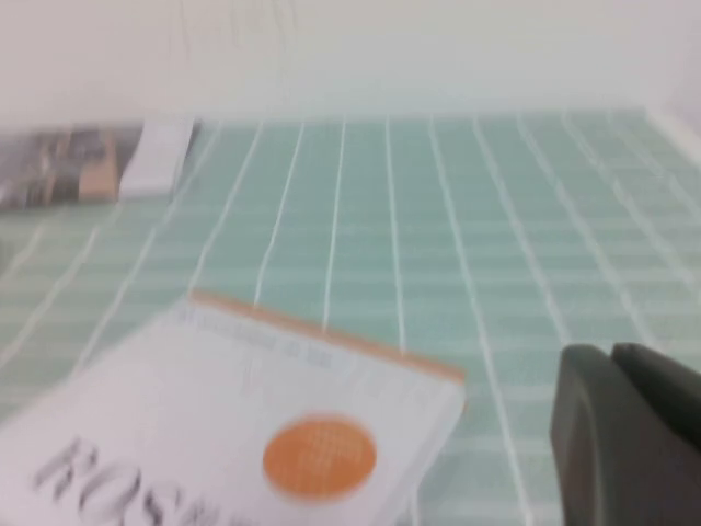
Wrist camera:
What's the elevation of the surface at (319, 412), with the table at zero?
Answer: 0.017 meters
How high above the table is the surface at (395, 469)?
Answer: 0.016 meters
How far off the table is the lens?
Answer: 0.241 meters
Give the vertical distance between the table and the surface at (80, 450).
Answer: 0.018 meters
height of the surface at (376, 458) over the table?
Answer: 0.016 meters
